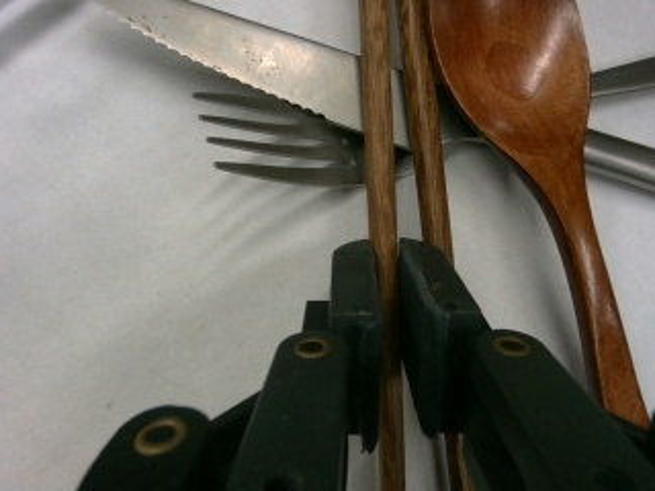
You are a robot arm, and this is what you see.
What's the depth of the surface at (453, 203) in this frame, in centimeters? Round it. 12 centimeters
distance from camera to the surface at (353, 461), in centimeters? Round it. 9 centimeters
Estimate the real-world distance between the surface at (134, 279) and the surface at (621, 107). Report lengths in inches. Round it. 6 inches
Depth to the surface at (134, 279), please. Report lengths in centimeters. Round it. 11 centimeters
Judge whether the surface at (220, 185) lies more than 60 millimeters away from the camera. yes
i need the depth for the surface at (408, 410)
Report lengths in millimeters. 93 millimeters
